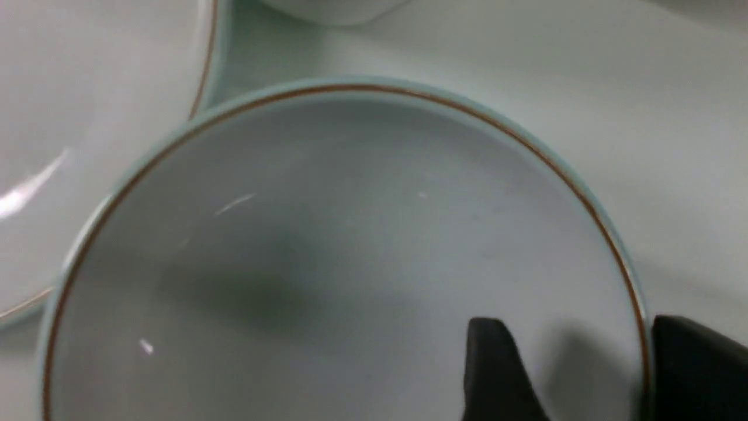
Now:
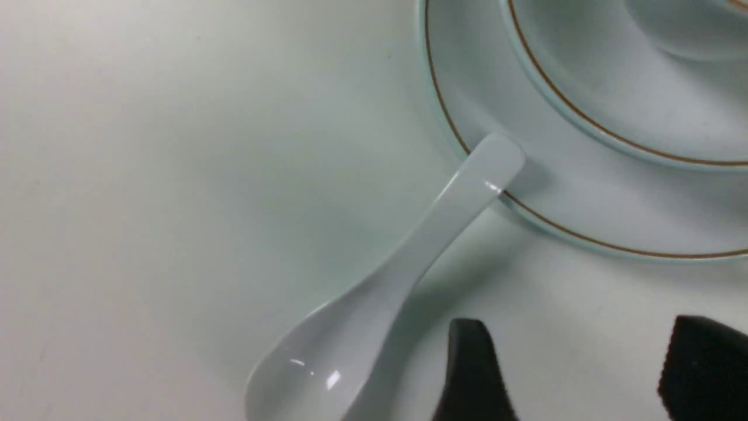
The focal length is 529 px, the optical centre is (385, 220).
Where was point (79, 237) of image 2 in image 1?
out of view
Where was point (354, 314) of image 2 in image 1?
out of view
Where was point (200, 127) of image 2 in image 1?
out of view
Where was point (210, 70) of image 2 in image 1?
out of view
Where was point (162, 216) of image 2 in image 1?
out of view
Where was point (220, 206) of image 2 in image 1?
out of view
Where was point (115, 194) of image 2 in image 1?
out of view
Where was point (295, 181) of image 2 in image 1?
out of view
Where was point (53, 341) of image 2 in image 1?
out of view
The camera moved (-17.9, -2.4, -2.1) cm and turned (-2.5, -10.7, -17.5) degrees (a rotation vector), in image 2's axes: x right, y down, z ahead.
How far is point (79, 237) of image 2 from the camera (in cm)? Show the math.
In image 1: out of view, so can't triangulate
Depth by eye ≈ 23.8 cm
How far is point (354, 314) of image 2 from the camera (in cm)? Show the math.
In image 1: out of view, so can't triangulate
Depth by eye ≈ 21.0 cm
